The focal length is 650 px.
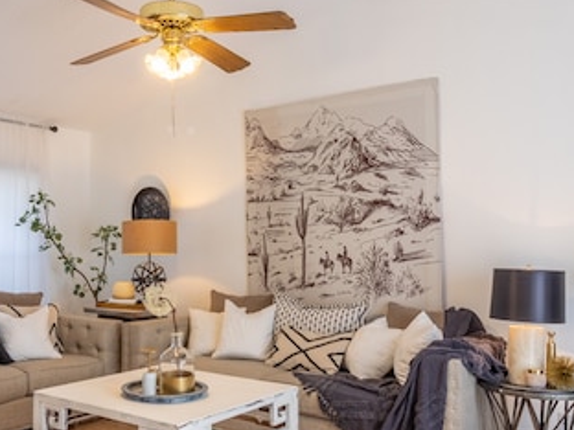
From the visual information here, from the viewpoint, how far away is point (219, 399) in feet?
9.85

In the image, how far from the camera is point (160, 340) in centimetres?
467

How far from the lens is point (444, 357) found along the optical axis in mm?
3326

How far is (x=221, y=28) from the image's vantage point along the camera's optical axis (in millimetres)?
2804

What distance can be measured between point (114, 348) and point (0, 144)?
200 centimetres

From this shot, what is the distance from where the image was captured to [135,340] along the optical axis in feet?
14.6

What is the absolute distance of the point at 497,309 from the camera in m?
3.46

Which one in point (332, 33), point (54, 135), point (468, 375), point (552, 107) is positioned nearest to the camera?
point (468, 375)

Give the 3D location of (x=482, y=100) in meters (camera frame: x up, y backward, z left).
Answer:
(0.68, -4.18, -1.14)

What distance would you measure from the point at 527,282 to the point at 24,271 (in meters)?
3.83

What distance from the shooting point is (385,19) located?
14.7 feet

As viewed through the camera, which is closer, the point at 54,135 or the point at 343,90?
the point at 343,90

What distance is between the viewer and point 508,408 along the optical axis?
3878 millimetres

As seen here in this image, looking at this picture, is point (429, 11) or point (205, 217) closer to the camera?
point (429, 11)

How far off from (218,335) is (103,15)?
2.28m

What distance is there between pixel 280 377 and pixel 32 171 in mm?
2905

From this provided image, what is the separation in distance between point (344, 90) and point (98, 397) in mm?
2765

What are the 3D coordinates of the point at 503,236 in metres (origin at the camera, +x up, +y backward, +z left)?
(-0.14, -4.07, -1.25)

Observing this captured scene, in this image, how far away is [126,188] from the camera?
18.8 feet

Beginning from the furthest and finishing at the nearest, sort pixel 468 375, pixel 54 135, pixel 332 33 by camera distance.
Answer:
pixel 54 135 > pixel 332 33 > pixel 468 375

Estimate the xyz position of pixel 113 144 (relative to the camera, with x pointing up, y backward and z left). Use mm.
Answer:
(651, -5838, 1603)

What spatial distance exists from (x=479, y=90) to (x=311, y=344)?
1834 mm
